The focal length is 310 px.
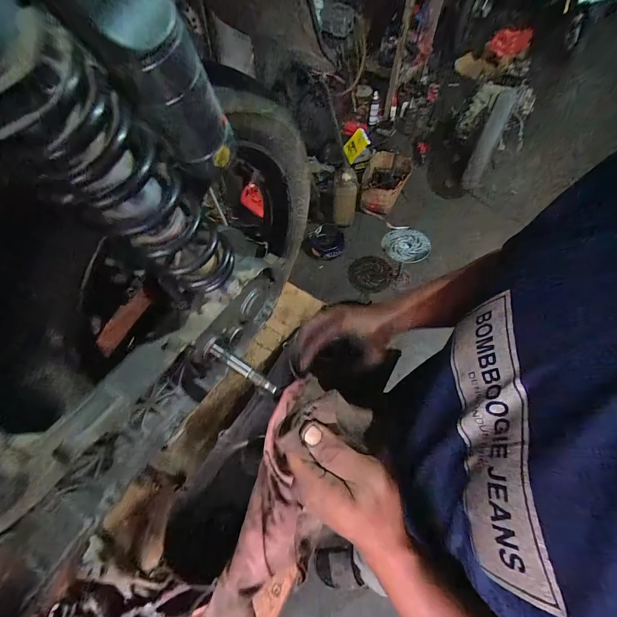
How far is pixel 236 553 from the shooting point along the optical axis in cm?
38.2

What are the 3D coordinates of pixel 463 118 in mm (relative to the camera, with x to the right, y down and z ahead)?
(891, -1092, 1753)

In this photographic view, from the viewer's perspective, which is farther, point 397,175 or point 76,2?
point 397,175

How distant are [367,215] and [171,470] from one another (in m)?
1.630

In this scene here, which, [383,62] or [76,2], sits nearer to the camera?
[76,2]

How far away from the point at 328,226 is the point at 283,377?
1296 mm

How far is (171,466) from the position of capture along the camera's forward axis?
0.553 metres

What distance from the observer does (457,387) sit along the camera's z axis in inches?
10.72

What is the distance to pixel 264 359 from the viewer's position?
64.6cm

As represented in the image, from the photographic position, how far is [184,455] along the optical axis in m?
0.561

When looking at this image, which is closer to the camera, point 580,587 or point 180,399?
point 580,587

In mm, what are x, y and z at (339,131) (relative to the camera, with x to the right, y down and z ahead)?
(185, -1071, 1851)

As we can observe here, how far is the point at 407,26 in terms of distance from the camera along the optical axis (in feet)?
6.371

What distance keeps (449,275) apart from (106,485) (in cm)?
51.5

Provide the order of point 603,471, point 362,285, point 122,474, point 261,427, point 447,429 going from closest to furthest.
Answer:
point 603,471
point 447,429
point 122,474
point 261,427
point 362,285

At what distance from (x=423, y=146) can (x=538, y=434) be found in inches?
99.67

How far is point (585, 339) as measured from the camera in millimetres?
186

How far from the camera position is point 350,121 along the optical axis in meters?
2.125

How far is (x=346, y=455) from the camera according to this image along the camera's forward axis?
0.233 m

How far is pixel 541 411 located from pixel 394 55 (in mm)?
2605

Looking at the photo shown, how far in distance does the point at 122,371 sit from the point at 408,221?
6.411 ft

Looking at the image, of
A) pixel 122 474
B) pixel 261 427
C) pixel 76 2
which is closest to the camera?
pixel 76 2

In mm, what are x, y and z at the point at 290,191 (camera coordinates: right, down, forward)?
(-29, -187, 486)
